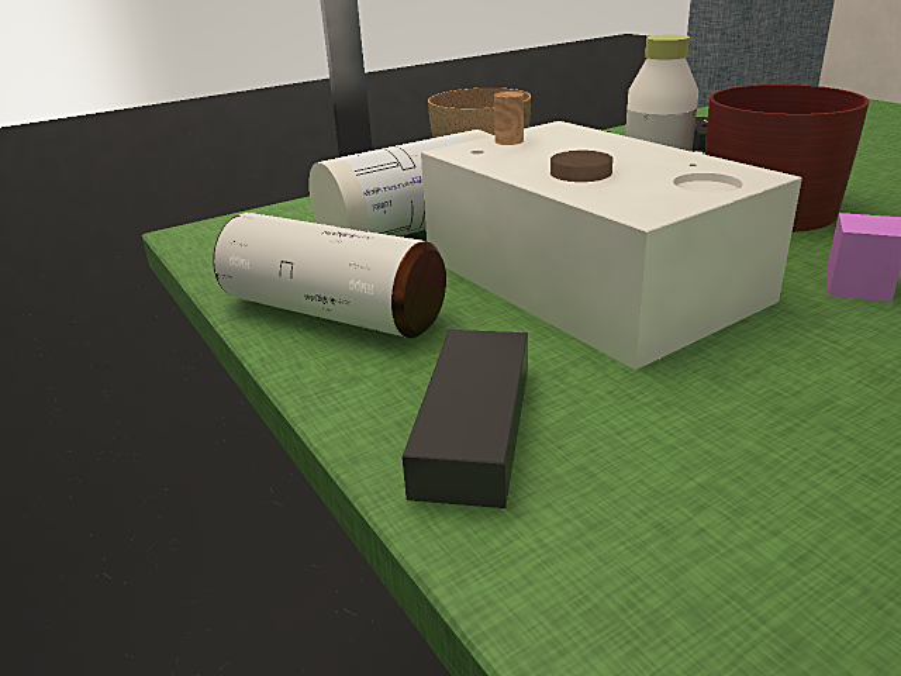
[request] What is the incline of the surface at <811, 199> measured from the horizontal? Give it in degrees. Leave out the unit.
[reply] 86
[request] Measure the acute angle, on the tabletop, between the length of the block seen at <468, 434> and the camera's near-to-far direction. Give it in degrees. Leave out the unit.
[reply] 12
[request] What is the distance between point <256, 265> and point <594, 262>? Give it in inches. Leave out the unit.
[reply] 7.4
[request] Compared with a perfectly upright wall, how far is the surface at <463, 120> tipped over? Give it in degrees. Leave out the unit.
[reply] 2
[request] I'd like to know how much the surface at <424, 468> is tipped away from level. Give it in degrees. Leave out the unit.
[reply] 90
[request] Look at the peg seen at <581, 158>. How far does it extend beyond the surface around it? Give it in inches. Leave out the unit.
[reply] 0.3
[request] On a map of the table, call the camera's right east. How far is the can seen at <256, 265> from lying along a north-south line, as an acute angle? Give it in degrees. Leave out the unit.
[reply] 60
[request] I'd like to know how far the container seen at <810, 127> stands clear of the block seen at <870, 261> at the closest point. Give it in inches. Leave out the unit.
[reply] 2.7
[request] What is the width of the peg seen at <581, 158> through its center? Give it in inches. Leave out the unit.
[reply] 1.4
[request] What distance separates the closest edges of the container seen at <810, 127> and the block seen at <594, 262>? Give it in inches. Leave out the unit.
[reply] 3.1
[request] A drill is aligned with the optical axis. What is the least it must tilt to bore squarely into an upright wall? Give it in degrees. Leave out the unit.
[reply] 29
